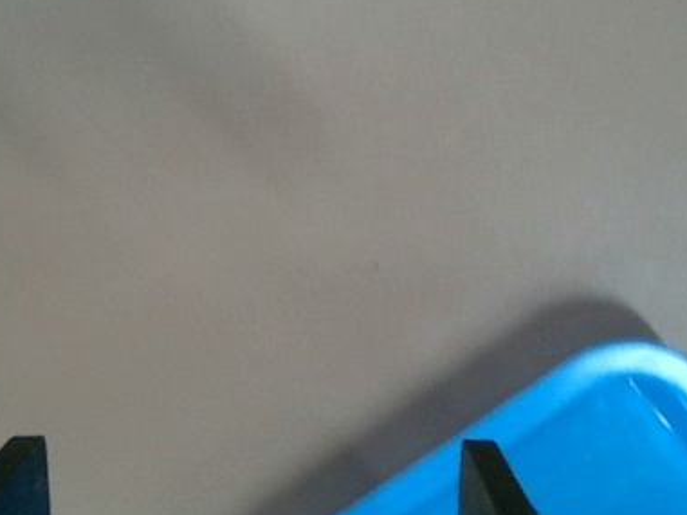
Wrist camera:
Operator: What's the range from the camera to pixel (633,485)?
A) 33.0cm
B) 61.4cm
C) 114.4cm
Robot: A
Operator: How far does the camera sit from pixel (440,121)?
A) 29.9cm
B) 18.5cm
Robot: A
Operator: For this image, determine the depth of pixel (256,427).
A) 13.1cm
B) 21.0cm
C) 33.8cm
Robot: C
